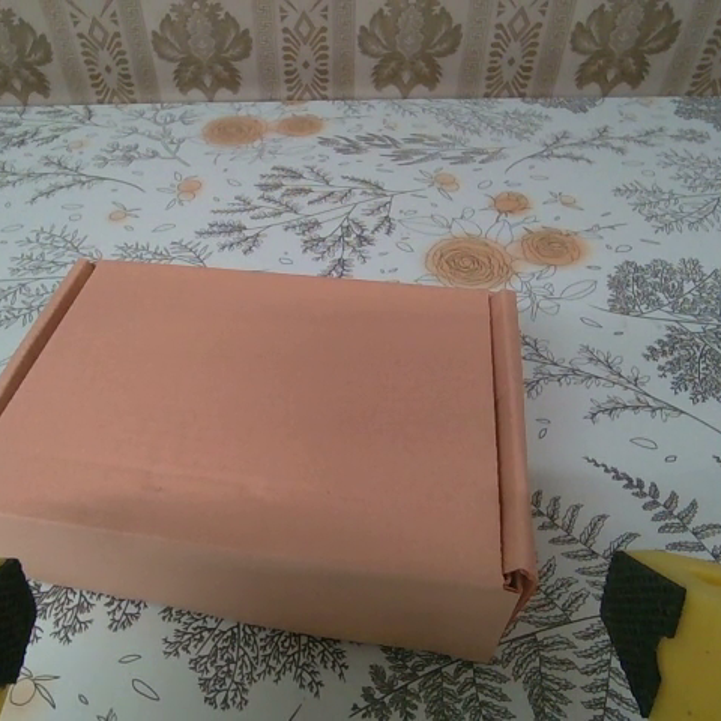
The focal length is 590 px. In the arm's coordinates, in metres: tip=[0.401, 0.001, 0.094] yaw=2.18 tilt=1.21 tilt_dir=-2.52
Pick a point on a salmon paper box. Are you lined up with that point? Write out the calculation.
Salmon paper box: at (283, 451)
Spot straight below the gripper: (329, 712)
Error right in the image ≈ -0.010 m
Error up in the image ≈ 0.052 m
Image right, in the arm's axes = (cos(yaw), sin(yaw)) = (cos(2.18), sin(2.18)) = (-0.572, 0.820)
Image up, in the arm's axes = (-sin(yaw), cos(yaw)) = (-0.820, -0.572)
Move = error right * image right + error up * image up = -0.010 * (-0.572, 0.820) + 0.052 * (-0.820, -0.572) = (-0.037, -0.038) m
New position = tip + move = (0.401, 0.001) + (-0.037, -0.038) = (0.364, -0.037) m
Length of the move = sqrt((-0.037)^2 + (-0.038)^2) = 0.053 m
Lined up (within 0.02 m)? 0.053 >= 0.02, so no
